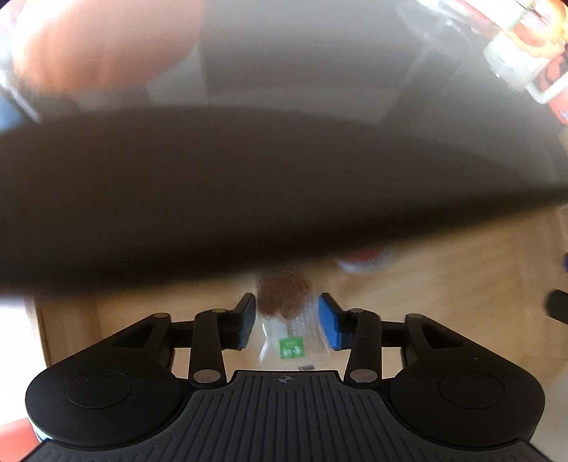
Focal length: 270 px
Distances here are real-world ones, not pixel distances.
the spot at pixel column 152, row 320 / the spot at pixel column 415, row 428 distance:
89 mm.
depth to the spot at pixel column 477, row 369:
53 mm.
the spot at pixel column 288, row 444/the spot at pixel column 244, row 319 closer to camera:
The spot at pixel column 288, row 444.
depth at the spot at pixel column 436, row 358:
62 mm.
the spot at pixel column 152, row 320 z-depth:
85 mm.
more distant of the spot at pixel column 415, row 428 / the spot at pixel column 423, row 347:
The spot at pixel column 423, row 347.
